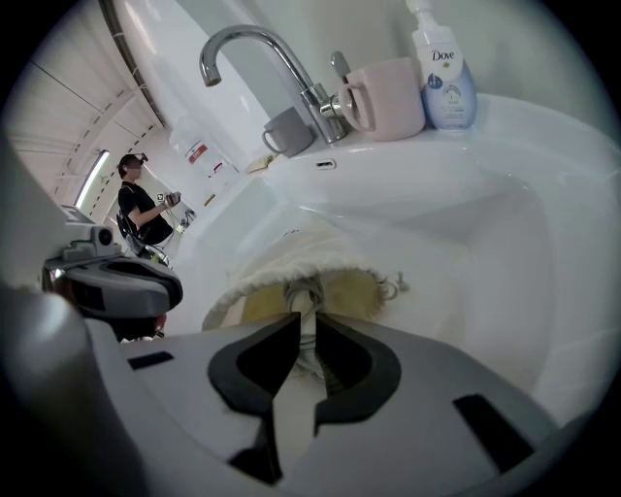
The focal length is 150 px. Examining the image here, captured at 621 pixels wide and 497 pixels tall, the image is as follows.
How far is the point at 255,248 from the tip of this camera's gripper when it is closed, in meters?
0.352

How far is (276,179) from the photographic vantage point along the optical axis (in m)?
0.426

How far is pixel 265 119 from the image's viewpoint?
399 mm

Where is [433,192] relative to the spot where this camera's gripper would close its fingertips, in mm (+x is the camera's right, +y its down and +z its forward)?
(166, -119, 44)

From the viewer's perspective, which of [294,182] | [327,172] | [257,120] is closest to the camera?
[327,172]

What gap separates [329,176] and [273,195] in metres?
0.282

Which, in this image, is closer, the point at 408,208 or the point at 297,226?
the point at 408,208

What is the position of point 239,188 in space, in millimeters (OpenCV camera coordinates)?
(-255, -199, 484)

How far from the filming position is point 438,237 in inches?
7.03

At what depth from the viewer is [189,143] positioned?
0.921 meters

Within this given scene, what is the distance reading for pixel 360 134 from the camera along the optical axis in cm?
21.1

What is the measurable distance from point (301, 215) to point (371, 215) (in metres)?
0.203

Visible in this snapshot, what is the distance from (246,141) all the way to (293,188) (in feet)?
1.582

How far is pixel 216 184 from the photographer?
123.8 cm

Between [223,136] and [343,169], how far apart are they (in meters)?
0.981

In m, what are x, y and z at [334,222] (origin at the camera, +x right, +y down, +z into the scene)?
(0.056, -0.048, 0.328)

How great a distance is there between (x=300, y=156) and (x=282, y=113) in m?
0.103

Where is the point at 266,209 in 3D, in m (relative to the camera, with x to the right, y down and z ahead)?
(-0.151, -0.121, 0.495)

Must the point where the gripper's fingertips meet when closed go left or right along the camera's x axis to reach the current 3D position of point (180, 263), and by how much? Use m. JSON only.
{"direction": "left", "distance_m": 0.372}

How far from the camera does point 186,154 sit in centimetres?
96.4

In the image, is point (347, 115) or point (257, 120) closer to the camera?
point (347, 115)

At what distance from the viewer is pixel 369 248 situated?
9.61 inches

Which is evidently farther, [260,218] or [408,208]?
[260,218]

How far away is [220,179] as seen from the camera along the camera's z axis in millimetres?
1231

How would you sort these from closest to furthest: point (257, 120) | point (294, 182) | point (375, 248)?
point (375, 248) < point (294, 182) < point (257, 120)

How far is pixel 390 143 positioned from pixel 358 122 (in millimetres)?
52
